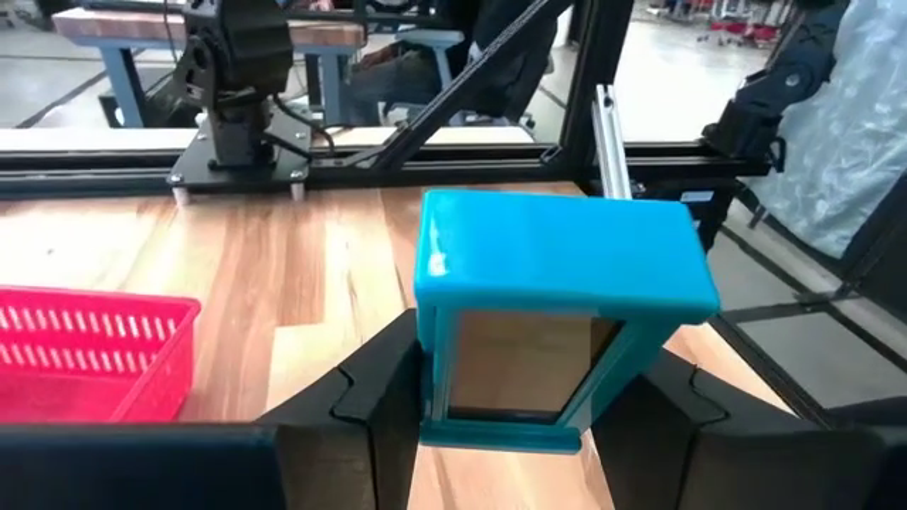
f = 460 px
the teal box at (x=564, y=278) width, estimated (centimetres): 3.0
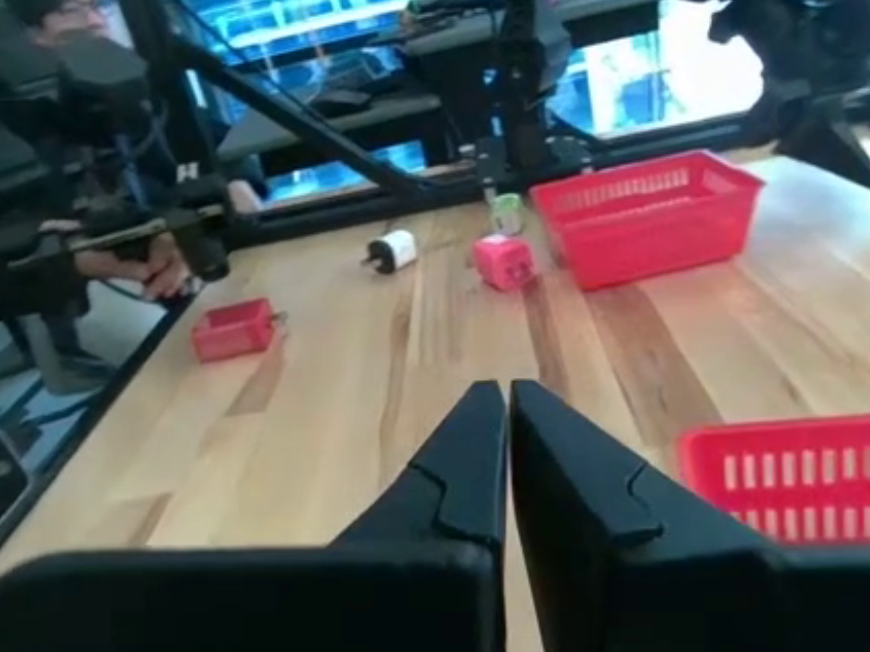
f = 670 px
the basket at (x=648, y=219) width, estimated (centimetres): 14.7
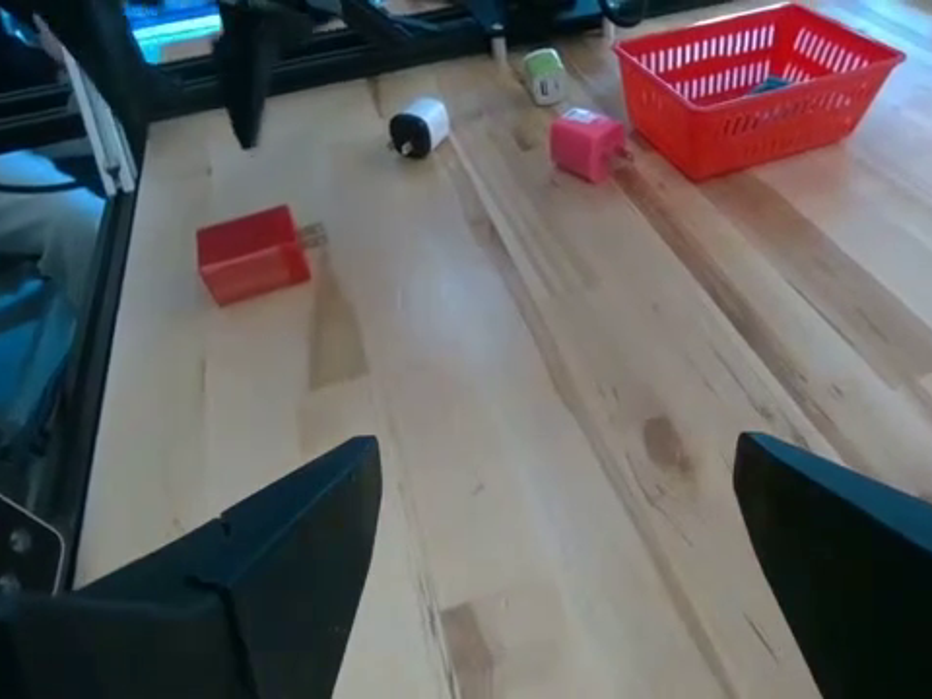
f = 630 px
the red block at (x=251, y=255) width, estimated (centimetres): 5.4
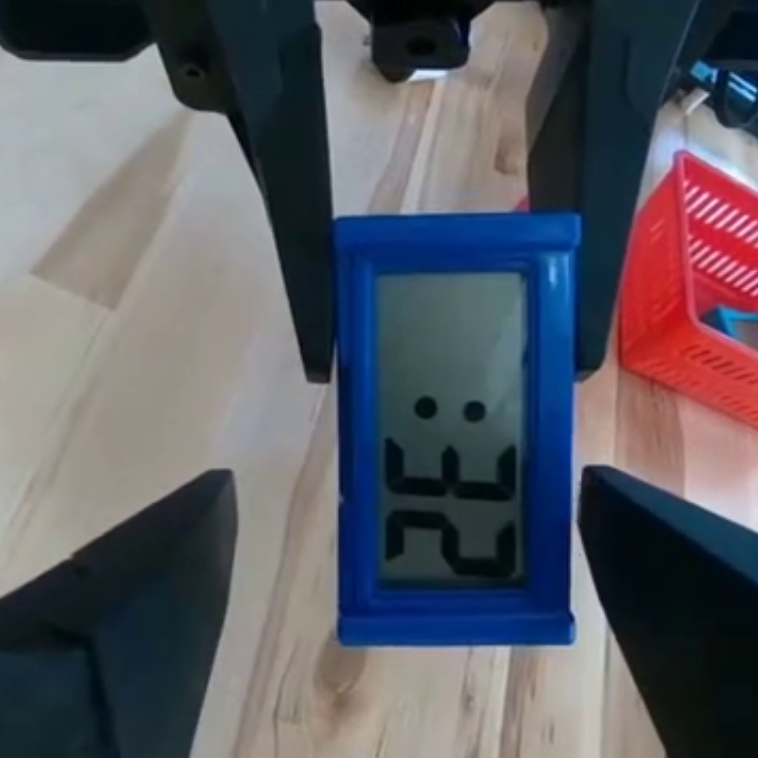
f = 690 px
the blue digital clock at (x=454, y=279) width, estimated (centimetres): 3.4
